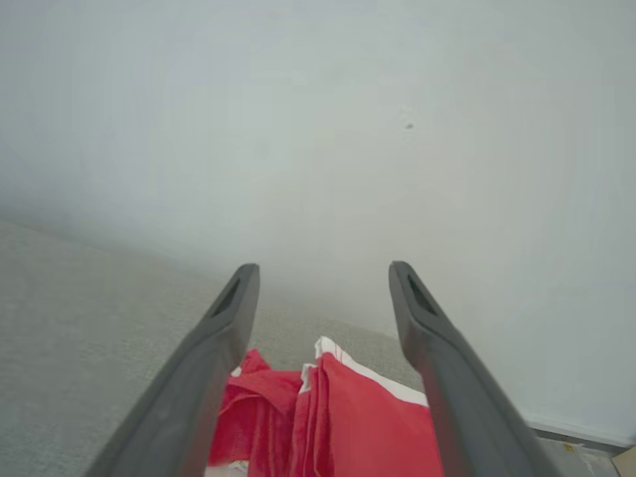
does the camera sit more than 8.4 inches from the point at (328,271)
yes
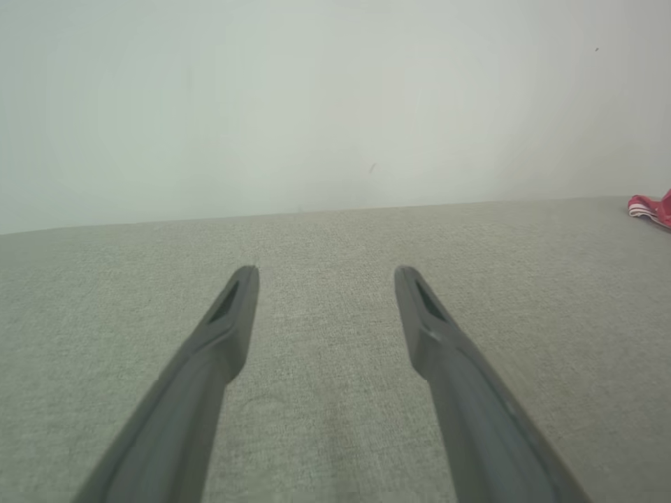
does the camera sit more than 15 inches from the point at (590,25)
yes
